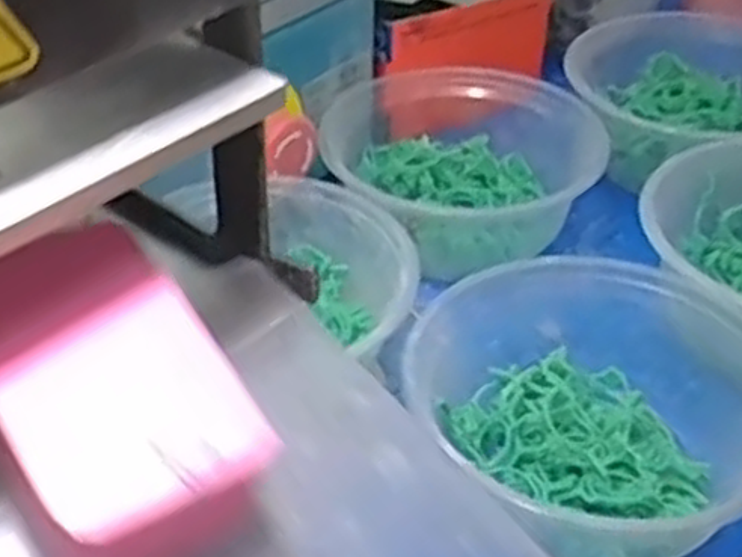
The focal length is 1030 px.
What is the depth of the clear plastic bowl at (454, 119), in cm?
51.7
